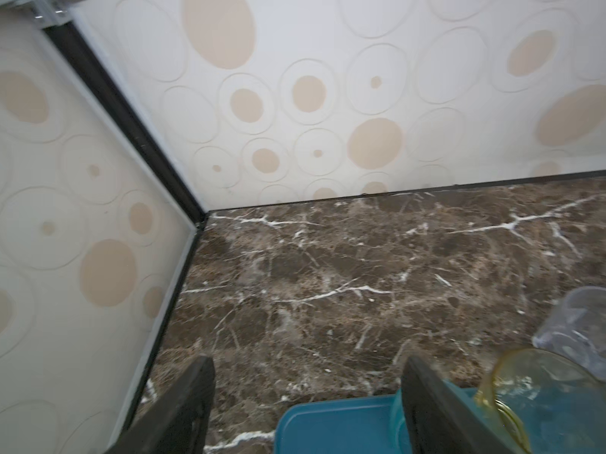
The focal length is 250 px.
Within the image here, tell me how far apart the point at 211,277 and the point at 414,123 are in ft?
1.546

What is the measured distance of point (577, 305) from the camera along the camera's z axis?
0.301 metres

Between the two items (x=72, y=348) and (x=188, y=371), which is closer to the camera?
(x=188, y=371)

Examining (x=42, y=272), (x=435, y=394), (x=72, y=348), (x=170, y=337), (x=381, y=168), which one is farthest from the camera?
(x=381, y=168)

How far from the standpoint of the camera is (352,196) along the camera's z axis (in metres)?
0.585

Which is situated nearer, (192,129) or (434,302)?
(434,302)

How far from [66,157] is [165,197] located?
0.200 m

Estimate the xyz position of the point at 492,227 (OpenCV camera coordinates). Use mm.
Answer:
(337, 1, 447)

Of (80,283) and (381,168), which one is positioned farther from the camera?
(381,168)

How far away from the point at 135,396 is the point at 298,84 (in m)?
0.571

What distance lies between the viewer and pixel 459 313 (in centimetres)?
37.5

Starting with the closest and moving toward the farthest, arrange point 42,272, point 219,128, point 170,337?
1. point 42,272
2. point 170,337
3. point 219,128

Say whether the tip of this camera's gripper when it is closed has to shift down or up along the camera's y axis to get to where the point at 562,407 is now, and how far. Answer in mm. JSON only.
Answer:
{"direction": "down", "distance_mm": 84}

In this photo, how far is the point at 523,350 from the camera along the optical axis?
21.5 centimetres

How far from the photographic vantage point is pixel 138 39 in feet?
1.287

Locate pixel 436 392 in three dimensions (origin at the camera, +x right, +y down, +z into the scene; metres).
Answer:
(0.039, 0.045, 0.073)

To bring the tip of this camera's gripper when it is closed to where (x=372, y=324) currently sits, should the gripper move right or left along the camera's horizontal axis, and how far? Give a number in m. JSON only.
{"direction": "right", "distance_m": 0.106}

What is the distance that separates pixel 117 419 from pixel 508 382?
55.1 centimetres

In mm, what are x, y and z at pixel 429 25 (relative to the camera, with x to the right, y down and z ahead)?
(180, -267, 358)

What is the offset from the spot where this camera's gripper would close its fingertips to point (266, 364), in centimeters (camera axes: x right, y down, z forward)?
(-5.5, 14.5, 29.5)

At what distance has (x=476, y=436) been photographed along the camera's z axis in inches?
2.35

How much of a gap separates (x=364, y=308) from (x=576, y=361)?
262 mm

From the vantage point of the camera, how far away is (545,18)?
0.342 meters

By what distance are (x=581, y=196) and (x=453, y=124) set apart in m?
0.256

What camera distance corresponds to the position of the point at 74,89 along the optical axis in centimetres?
40.3

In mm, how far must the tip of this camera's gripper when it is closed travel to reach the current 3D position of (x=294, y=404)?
312

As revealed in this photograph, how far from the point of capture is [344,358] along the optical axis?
1.218 feet
